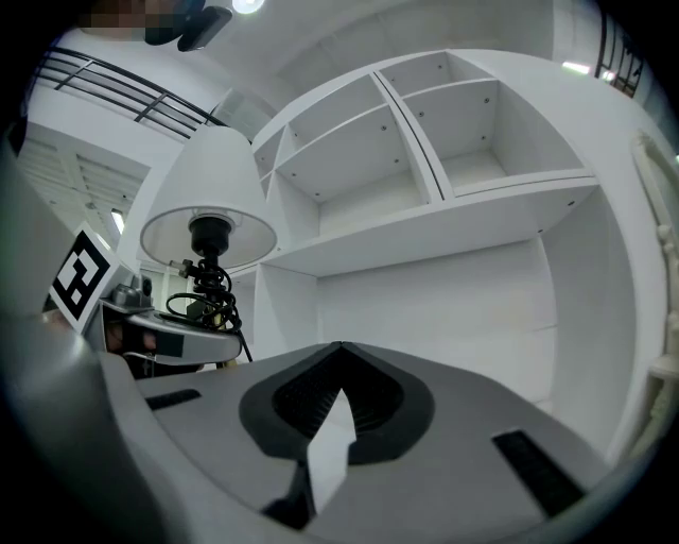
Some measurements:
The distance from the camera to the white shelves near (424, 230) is 24 cm.
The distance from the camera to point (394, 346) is 41 cm.
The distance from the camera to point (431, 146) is 20 cm.
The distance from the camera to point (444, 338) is 35 cm.
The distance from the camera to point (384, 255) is 36 cm.
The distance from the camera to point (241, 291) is 56 cm.
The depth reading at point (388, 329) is 43 cm.
